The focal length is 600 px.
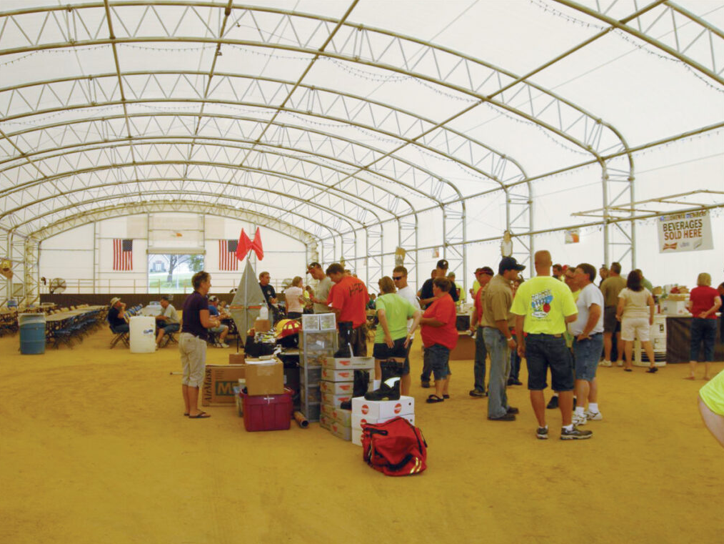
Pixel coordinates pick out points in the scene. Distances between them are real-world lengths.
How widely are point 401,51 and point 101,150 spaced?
1361 cm

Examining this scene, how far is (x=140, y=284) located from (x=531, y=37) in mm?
27278

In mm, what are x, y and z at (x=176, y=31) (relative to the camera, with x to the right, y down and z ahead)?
(-3657, -4749, 11895)

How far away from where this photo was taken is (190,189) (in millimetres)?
29716

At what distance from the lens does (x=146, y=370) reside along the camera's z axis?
31.6 feet

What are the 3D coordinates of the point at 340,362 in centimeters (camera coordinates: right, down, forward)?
(-19, 81, 544)

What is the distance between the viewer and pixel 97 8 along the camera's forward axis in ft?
36.2

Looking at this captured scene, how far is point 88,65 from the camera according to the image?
13556 millimetres

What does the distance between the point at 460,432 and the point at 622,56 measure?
855 centimetres

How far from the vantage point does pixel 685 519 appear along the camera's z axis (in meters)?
3.27

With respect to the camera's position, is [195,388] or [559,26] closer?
[195,388]

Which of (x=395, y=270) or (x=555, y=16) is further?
(x=555, y=16)

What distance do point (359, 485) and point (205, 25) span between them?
10.3 meters

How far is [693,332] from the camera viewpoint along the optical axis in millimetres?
8246

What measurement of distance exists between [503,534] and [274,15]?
1088 cm

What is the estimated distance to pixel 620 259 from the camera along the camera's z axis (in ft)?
45.4

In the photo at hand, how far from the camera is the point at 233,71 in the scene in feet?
47.2

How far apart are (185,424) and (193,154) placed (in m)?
18.4

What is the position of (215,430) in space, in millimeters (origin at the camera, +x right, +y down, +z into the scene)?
(-1343, 1458, 5539)

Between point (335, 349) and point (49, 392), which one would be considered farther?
point (49, 392)

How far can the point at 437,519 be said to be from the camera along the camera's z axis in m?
3.32

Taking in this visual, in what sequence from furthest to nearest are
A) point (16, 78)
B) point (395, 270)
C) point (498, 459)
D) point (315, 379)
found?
point (16, 78), point (395, 270), point (315, 379), point (498, 459)

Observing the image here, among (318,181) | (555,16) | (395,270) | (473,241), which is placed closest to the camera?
(395,270)
